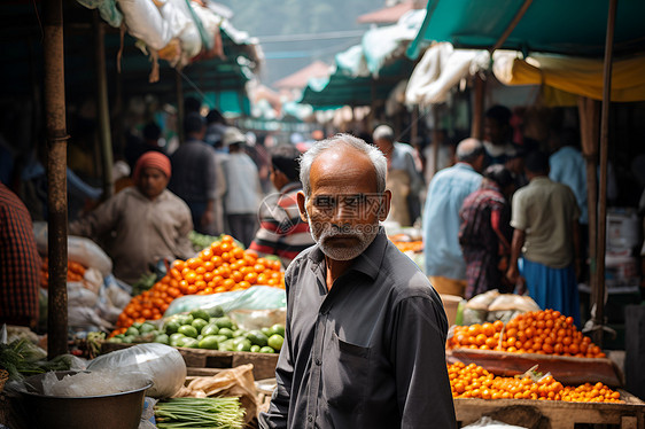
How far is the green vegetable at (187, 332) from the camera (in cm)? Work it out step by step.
Opposite edges: (179, 327), (197, 336)
Physical size ~ 12.9 cm
Apparent size = sqrt((197 - 179)**2 + (336 - 327)**2) = 20 px
Focal length ~ 710 px
Depth = focal length * physical size / apparent size = 710 * 12.9 / 20 = 457.9 cm
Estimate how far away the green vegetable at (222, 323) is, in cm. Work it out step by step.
Opposite edges: (213, 321), (232, 323)
Physical size ~ 12.4 cm
Apparent size = sqrt((232 - 213)**2 + (323 - 321)**2) = 19 px
Depth = focal length * physical size / apparent size = 710 * 12.4 / 19 = 463.4 cm
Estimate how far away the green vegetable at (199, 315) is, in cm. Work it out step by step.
Opposite edges: (190, 312), (210, 316)
Physical size ~ 13.2 cm
Apparent size = sqrt((210 - 190)**2 + (316 - 312)**2) = 20 px
Depth = focal length * physical size / apparent size = 710 * 13.2 / 20 = 468.6 cm
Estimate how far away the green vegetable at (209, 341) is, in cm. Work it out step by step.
Opposite edges: (198, 342), (218, 342)
Physical size ~ 12.1 cm
Apparent size = 218 - 198 = 20 px
Depth = focal length * physical size / apparent size = 710 * 12.1 / 20 = 429.6 cm
